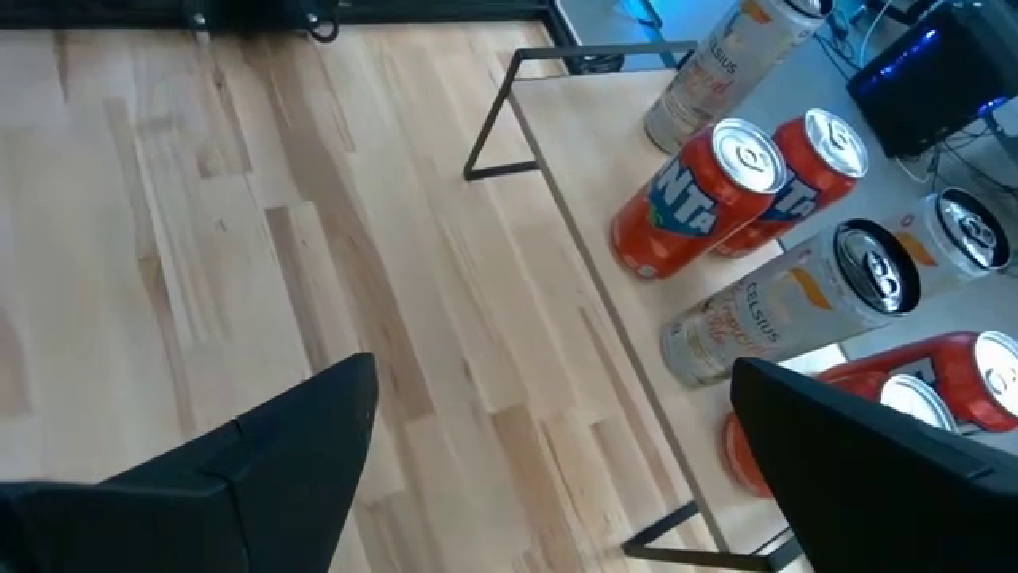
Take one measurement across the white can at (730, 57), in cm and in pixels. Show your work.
True span ~ 5.2 cm
Edges: (709, 35), (756, 84)
Apparent span = sqrt((756 - 709)**2 + (84 - 35)**2) = 68 px
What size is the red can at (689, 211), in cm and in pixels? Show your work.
True span ~ 12.7 cm
Edges: (633, 269), (766, 135)
Apparent span = sqrt((766 - 633)**2 + (269 - 135)**2) = 189 px
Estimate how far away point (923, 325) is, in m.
2.091
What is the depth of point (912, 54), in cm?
238.2
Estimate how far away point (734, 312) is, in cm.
31.2
